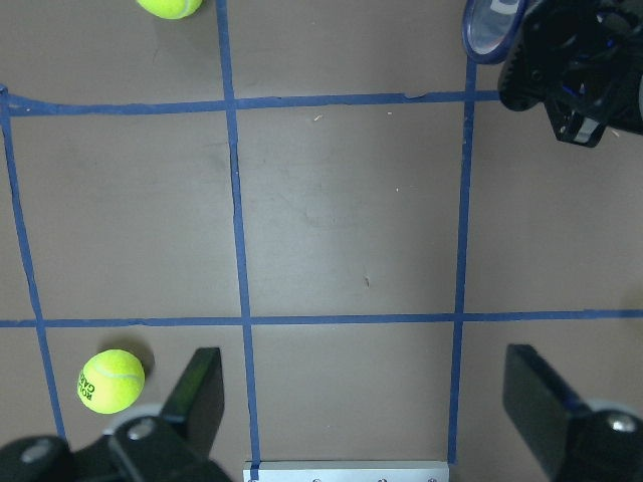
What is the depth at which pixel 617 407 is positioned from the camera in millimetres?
552

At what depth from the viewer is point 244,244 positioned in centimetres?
51.1

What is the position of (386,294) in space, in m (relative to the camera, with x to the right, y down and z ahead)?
(0.063, 0.062, 0.524)

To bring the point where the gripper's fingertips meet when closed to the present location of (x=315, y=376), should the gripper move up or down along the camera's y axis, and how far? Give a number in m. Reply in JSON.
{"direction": "down", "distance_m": 0.123}

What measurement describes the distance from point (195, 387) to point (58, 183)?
18.39 inches

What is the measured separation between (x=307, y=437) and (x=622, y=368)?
379 mm

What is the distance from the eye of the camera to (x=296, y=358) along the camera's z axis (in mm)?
547

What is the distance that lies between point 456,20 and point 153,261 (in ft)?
1.311

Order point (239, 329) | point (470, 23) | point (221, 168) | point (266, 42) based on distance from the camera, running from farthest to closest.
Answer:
point (239, 329) → point (221, 168) → point (266, 42) → point (470, 23)

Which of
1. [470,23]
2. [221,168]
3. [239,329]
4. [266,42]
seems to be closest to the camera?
[470,23]

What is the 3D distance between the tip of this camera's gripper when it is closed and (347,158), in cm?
34.7

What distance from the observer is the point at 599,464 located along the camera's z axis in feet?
0.266

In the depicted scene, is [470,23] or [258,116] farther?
[258,116]

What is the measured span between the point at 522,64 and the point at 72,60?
425mm

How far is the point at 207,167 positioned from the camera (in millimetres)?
490

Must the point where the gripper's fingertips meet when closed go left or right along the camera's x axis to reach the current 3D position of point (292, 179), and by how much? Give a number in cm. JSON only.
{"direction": "left", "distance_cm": 5.0}

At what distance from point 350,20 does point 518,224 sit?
0.270 meters

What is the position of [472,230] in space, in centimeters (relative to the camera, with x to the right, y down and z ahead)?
(15.2, -0.9, 50.2)

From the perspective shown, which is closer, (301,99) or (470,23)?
(470,23)

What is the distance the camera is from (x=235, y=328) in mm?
539

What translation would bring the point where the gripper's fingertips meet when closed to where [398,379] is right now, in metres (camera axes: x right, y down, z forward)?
(0.069, 0.126, 0.392)

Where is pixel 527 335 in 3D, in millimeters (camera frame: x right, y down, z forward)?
(225, 110, 533)

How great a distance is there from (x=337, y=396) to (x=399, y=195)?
251mm

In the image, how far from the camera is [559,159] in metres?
0.479

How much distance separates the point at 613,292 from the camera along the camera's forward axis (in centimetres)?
51.7

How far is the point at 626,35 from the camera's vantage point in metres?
0.237

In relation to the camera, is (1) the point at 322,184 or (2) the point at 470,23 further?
(1) the point at 322,184
